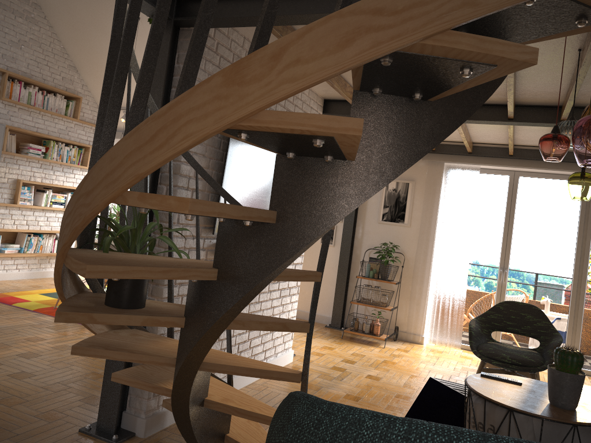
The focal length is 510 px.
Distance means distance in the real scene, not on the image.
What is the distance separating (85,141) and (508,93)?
21.2 ft

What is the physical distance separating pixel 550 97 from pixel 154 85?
293cm

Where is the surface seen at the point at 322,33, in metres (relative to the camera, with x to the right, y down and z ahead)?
(0.06, -0.38, 1.16)

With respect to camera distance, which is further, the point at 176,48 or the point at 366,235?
the point at 366,235

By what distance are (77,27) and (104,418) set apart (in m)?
5.84

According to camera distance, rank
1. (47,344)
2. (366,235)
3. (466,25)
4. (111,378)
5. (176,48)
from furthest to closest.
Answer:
1. (366,235)
2. (47,344)
3. (176,48)
4. (111,378)
5. (466,25)

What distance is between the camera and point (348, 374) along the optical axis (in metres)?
4.61

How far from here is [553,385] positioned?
240 centimetres

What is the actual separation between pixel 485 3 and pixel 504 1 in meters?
0.05

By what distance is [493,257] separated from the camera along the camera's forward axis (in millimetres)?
6250

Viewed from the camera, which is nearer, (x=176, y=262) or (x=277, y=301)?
(x=176, y=262)

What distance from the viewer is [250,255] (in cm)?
171

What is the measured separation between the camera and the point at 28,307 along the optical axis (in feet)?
17.9

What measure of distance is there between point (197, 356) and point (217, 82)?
114 centimetres

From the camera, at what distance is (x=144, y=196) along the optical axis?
134 cm

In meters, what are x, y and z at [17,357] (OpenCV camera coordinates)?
(-2.12, 1.20, 3.91)

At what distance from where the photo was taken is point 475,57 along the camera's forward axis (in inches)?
47.7

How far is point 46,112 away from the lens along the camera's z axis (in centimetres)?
716

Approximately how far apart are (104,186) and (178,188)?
1.52m

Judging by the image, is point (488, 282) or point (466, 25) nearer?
point (466, 25)

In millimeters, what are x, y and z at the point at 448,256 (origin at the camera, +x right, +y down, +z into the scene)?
(1833, 680, 6141)

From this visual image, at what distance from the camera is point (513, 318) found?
15.4 ft

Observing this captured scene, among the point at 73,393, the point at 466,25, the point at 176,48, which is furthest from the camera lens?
the point at 73,393
